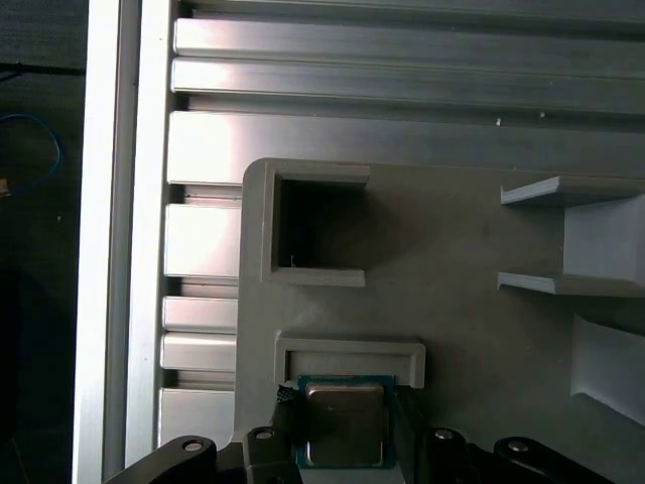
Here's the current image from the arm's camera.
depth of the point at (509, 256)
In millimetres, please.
The point at (509, 256) sits about 166 millimetres away.

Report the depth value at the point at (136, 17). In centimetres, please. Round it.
It's about 17 centimetres away.

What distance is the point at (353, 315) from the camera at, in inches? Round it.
6 inches or so.

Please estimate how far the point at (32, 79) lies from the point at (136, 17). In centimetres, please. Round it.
Around 113 centimetres, point to point.

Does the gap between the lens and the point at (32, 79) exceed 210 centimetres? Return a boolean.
false

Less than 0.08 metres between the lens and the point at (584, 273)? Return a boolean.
false

